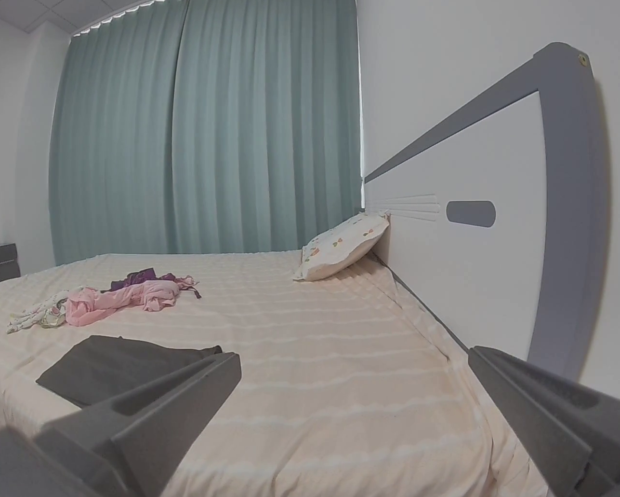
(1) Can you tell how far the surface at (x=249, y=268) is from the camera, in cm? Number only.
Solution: 124
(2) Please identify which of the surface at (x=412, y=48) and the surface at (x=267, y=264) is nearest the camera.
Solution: surface at (x=412, y=48)
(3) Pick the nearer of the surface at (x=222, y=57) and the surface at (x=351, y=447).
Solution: surface at (x=351, y=447)
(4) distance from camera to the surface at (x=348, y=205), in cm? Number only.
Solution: 196
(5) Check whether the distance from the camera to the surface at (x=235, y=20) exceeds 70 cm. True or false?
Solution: true
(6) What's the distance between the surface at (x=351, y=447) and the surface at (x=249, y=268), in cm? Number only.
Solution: 105
